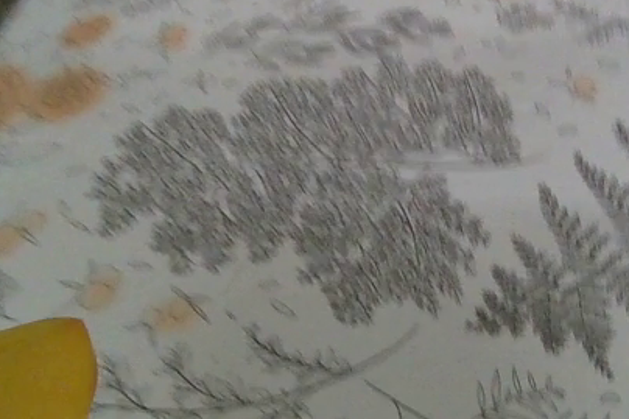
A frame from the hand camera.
Question: How much more forward travel do the fingers need to be level with the fern-printed table cover at pixel [393, 116]?
a) 5.4 inches
b) 9.1 inches
c) 15.5 inches
d) 3.2 inches
Answer: a

Question: Is the gripper's aim off the fern-printed table cover at pixel [393, 116] by no more than 0.46 inches?
a) Yes
b) No
Answer: b

